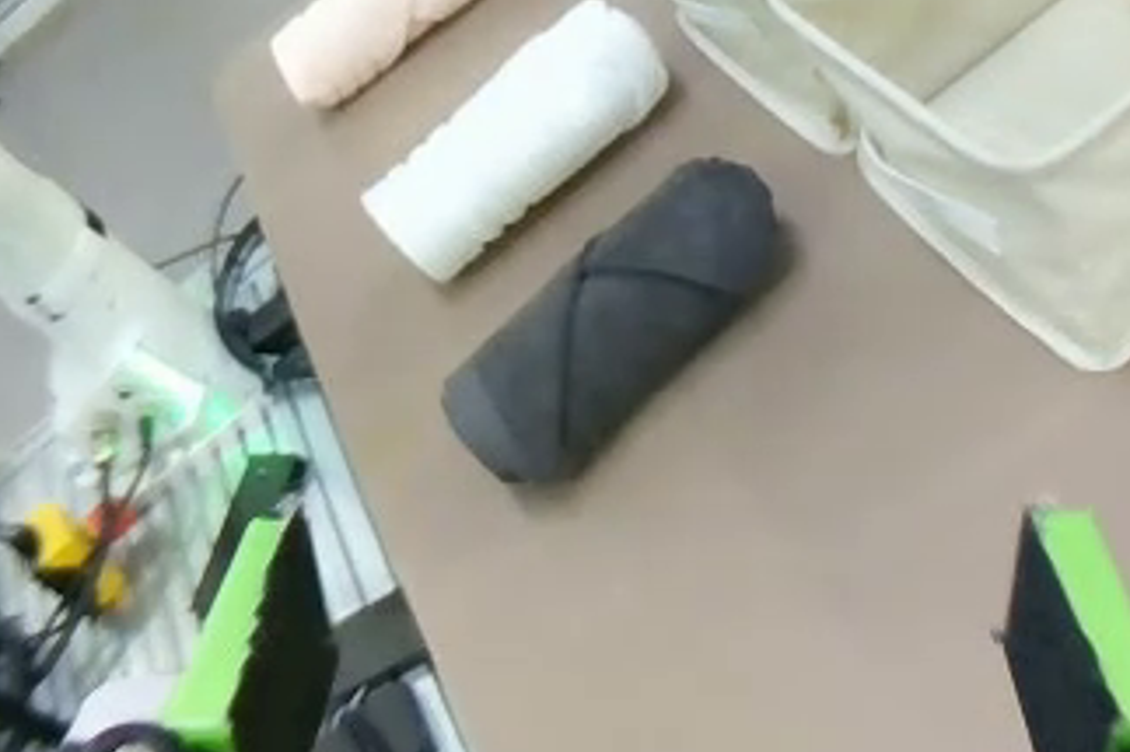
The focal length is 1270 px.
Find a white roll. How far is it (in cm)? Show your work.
Pixel: (582, 82)
Opposite edges: (392, 242), (644, 31)
Size in pixels = sqrt((644 - 392)**2 + (242 - 31)**2) = 329 px
True size ~ 20.9 cm
Distance from the camera = focal length * true size / size in pixels = 1270 * 20.9 / 329 = 80.7 cm
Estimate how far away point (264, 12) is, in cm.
334.5
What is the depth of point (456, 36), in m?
1.04
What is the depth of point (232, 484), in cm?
104.0
